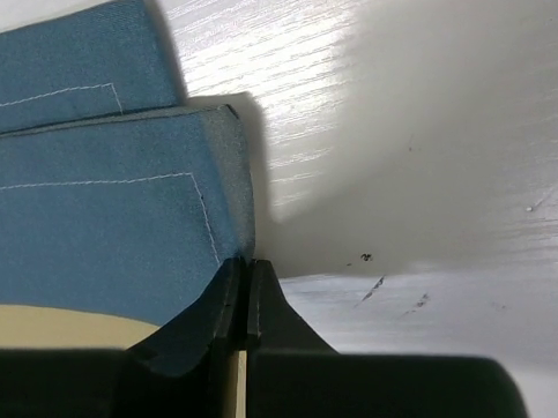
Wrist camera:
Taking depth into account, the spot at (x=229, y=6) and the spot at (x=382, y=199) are 6.5 cm apart.
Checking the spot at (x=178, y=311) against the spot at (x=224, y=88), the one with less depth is the spot at (x=224, y=88).
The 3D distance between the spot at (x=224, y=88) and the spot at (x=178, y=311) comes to 8.9 cm.
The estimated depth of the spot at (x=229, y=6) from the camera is 11.5 cm.
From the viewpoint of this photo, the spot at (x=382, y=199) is 12.7 cm away.
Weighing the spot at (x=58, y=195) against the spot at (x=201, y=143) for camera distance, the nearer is the spot at (x=201, y=143).
